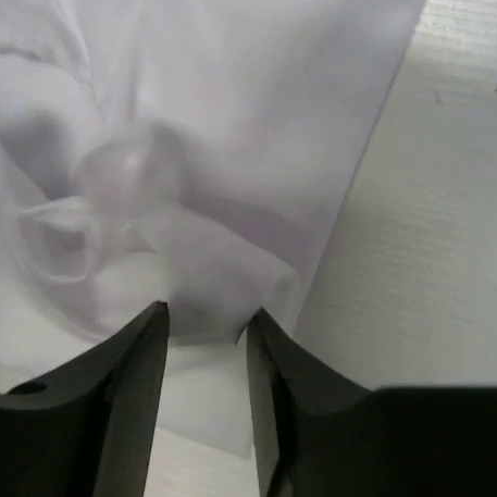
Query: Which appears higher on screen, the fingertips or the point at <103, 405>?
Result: the fingertips
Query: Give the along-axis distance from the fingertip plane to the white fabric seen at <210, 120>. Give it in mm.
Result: 77 mm
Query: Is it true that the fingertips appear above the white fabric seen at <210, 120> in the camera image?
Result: no
